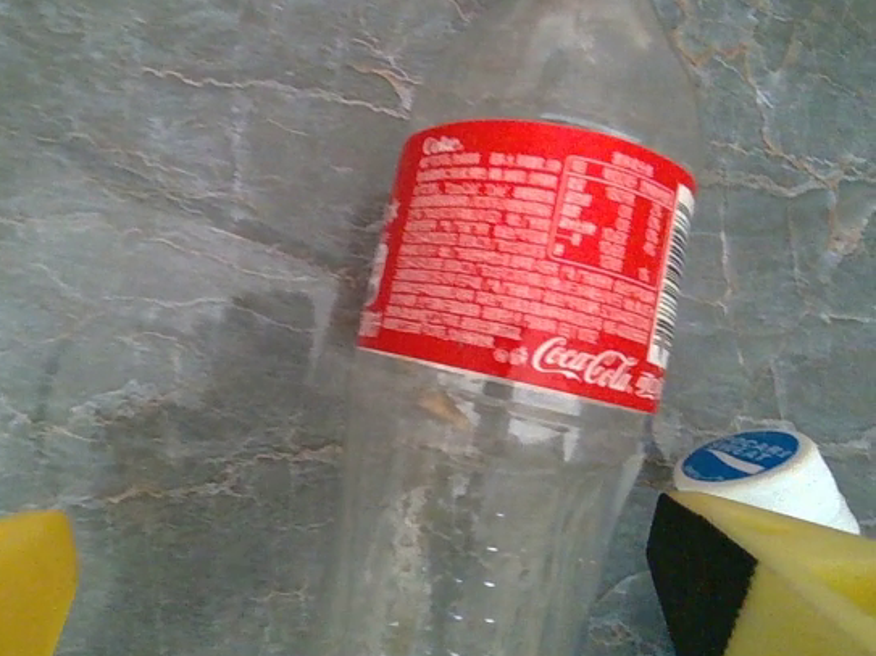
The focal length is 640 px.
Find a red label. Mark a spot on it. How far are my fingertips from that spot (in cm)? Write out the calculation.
Where the fingertips would meet: pixel (359, 526), depth ≈ 9.4 cm
Red label: pixel (533, 245), depth ≈ 10.8 cm
Ahead = object depth − fingertip depth = 10.8 − 9.4 = 1.4 cm
Right of the fingertips ≈ 3.0 cm
Down from the fingertips ≈ -4.2 cm
Distance = √(ahead² + right² + down²) = √(1.4² + 3.0² + (-4.2)²) = 5.3 cm
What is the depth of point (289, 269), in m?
0.162
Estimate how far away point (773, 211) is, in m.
0.184
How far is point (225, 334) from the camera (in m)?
0.158
